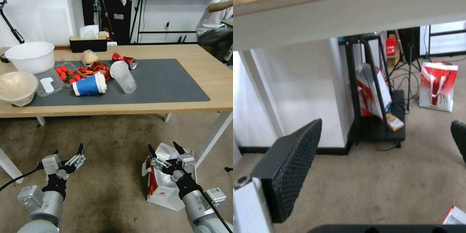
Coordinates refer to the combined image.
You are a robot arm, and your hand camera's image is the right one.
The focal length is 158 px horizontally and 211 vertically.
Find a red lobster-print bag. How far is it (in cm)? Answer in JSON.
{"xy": [438, 85], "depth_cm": 130.6}
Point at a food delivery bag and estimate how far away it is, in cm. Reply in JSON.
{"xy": [458, 218], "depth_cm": 43.4}
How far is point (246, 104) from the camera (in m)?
1.093
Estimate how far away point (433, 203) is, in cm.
77.2
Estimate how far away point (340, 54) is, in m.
1.027
